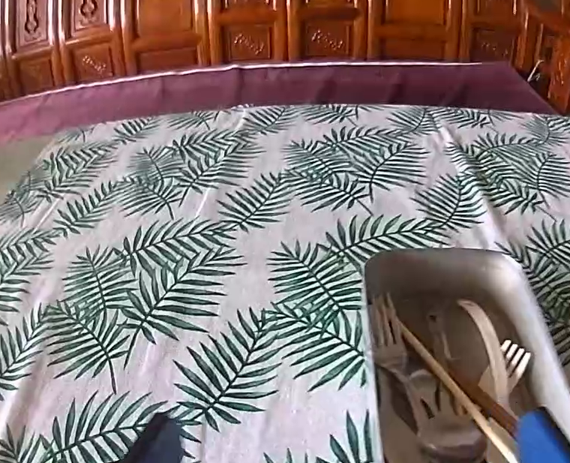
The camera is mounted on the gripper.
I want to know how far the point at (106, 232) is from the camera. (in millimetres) 473 mm, roughly.
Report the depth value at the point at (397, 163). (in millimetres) 541 mm from the camera.
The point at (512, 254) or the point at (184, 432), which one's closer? Should be the point at (184, 432).
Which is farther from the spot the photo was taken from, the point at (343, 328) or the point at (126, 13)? It would be the point at (126, 13).
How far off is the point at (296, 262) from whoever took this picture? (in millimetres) That's 412 mm.
